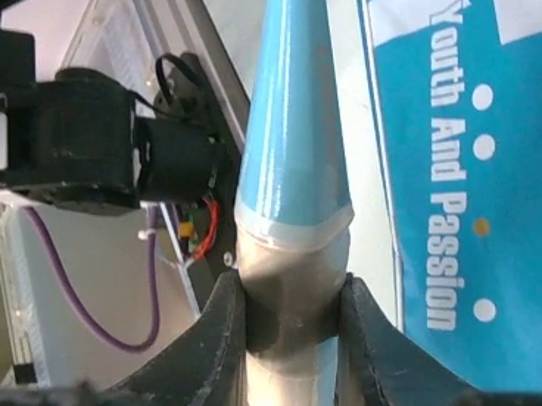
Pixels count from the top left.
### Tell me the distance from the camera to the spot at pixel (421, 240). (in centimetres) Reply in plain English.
It's about 29.3 centimetres away.

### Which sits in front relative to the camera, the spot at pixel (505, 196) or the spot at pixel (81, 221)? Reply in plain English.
The spot at pixel (505, 196) is in front.

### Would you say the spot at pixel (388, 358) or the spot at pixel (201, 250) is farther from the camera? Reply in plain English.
The spot at pixel (201, 250) is further.

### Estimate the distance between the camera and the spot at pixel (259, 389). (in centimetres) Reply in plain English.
14.1 centimetres, roughly.

